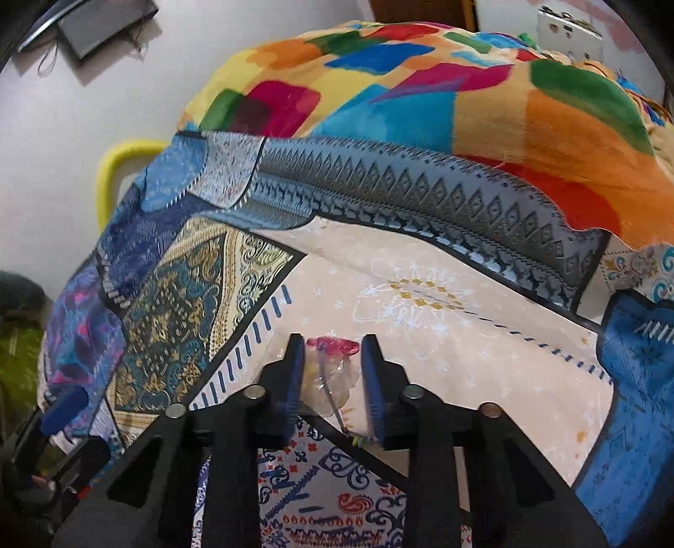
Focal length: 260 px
what depth is the spot at [513, 255] at
(in cm)
Answer: approx. 15.7 cm
Find the distance between the spot at [211, 381] and the spot at [330, 252]. (in cm)
Answer: approx. 14.2 cm
How far from the camera would you say the spot at [231, 197] is in cm?
Answer: approx. 35.6 cm
how far away is the spot at [307, 204] from the camera in this shot
(in cm)
Answer: approx. 28.1 cm
Which of the spot at [134, 302] and the spot at [211, 381] is at the front, depth-wise?
Answer: the spot at [211, 381]
